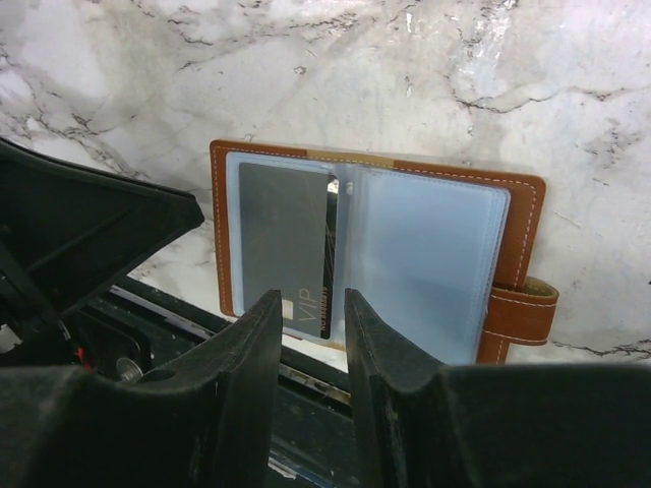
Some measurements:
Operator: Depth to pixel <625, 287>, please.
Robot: Estimated at 14.9 cm.
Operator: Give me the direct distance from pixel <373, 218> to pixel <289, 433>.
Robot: About 16.6 cm, straight-line.
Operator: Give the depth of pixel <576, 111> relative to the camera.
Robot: 13.9 cm from the camera.
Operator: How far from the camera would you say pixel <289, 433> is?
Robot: Depth: 26.0 cm.
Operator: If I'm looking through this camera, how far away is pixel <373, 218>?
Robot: It's 17.3 cm away.
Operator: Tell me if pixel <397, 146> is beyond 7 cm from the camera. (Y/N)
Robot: Y
